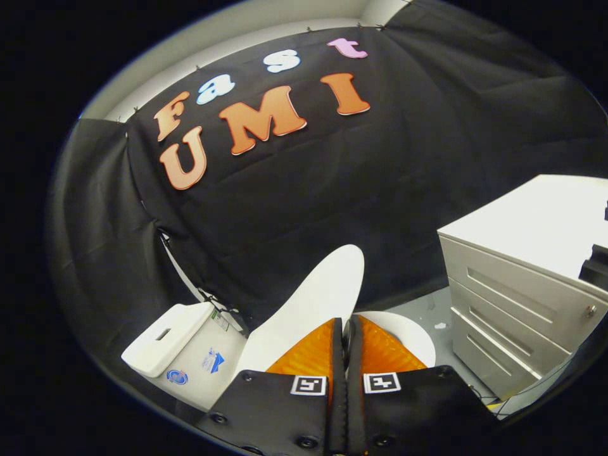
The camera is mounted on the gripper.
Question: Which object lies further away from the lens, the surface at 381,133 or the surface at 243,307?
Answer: The surface at 243,307

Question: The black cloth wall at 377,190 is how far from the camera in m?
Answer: Approximately 0.856 metres

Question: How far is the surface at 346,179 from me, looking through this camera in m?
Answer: Approximately 0.862 metres

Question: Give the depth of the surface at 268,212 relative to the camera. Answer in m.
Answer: Approximately 0.952 metres

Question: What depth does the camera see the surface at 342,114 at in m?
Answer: Approximately 0.784 metres

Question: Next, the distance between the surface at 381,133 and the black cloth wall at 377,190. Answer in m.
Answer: Approximately 0.307 metres

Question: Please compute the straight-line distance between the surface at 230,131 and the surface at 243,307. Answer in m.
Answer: Approximately 1.133 metres

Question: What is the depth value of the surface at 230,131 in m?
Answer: Approximately 0.859 metres

